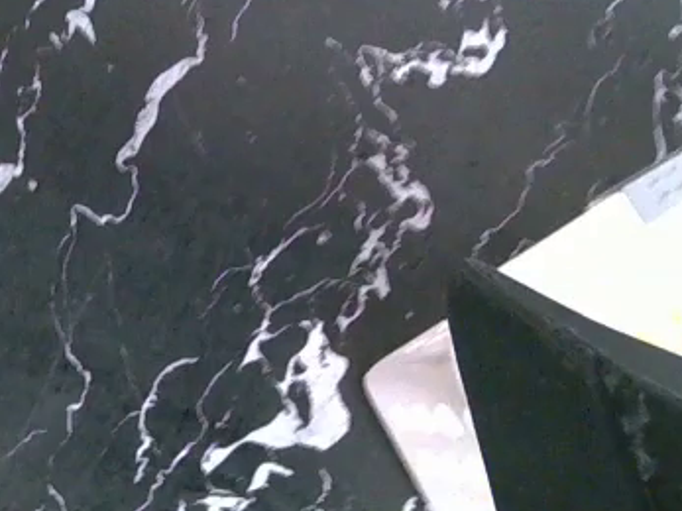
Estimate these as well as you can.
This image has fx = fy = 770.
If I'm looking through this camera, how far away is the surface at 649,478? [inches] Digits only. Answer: 3.5
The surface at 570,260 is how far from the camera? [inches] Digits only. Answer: 7.8
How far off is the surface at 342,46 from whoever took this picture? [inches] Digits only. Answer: 11.2
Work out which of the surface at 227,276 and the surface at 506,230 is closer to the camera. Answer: surface at 227,276
